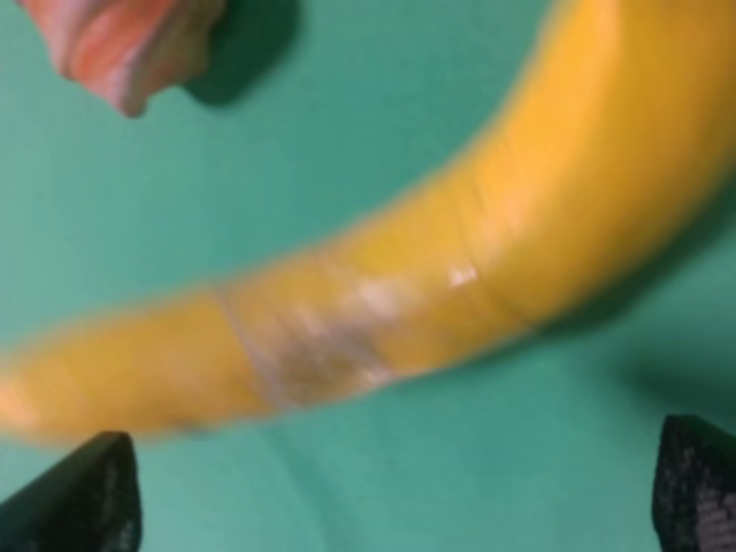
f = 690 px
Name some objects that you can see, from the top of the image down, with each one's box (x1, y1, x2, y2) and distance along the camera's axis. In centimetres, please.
- yellow banana: [0, 0, 736, 439], 13.0 cm
- orange striped seashell: [20, 0, 225, 117], 16.1 cm

